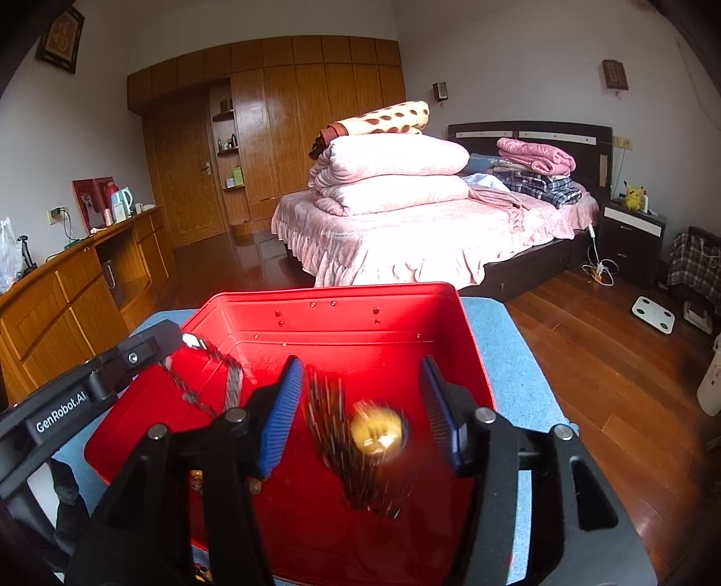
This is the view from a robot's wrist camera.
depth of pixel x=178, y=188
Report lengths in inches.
114.9 in or so.
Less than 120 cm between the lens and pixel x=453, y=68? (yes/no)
no
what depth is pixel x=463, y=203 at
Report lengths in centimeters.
About 112.7 cm from the camera.
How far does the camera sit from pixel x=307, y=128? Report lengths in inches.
Around 112.5 in.
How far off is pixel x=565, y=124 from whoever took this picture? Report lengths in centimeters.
That's 144.2 cm.
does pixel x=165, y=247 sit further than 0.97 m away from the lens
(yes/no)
yes
